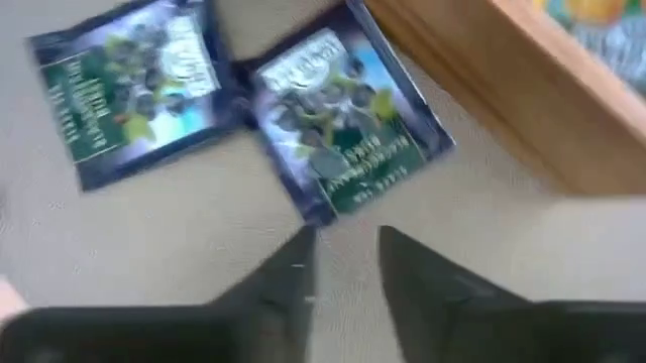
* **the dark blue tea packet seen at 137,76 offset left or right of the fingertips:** Left 85 mm.
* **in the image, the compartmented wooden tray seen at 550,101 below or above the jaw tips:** Above.
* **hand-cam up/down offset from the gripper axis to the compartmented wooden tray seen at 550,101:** Up 44 mm.
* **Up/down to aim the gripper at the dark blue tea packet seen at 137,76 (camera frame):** Up.
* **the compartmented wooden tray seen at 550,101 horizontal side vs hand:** Right.
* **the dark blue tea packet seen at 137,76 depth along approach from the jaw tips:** 42 mm.
